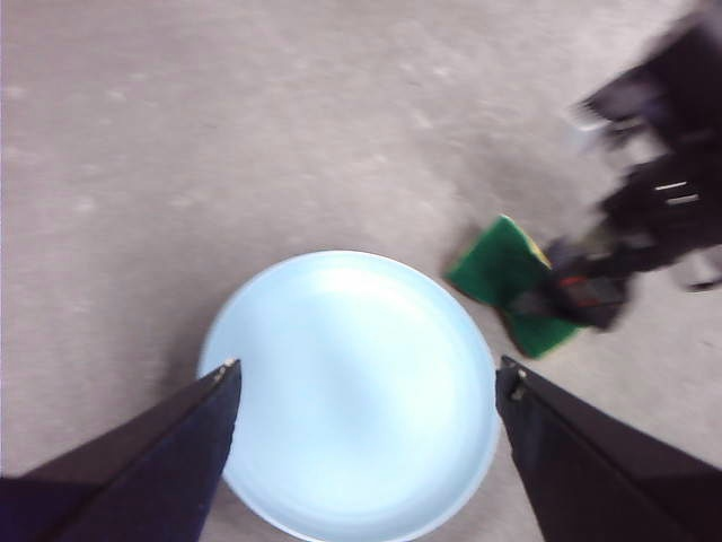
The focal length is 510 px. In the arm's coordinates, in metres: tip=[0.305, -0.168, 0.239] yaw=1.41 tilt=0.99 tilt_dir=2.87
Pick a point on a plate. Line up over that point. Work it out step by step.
Plate: pixel (351, 390)
Spot straight below the gripper: (309, 524)
Error right in the picture ≈ 0.024 m
Error up in the picture ≈ 0.089 m
Picture right, in the arm's axes = (cos(yaw), sin(yaw)) = (cos(1.41), sin(1.41)) = (0.160, 0.987)
Picture up, in the arm's axes = (-sin(yaw), cos(yaw)) = (-0.987, 0.160)
Move = error right × picture right + error up × picture up = 0.024 × (0.160, 0.987) + 0.089 × (-0.987, 0.160) = (-0.084, 0.038) m
New position = tip + move = (0.305, -0.168) + (-0.084, 0.038) = (0.221, -0.130) m
Distance to move = √((-0.084)² + 0.038²) = 0.092 m
Lined up already (within 0.02 m)? 0.092 ≥ 0.02, so no
